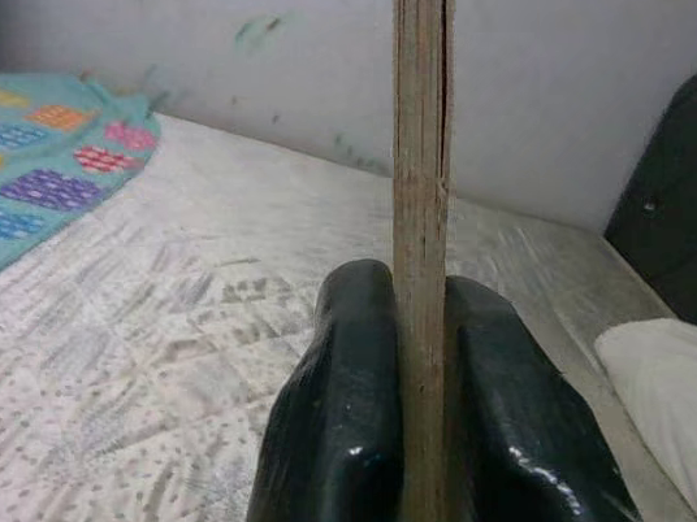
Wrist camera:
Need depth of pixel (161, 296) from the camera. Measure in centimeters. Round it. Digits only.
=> 77
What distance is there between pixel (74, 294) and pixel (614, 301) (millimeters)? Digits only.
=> 1061
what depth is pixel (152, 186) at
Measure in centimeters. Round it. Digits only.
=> 107
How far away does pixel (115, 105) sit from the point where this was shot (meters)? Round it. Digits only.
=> 1.38
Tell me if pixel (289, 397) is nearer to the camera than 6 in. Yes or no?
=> Yes
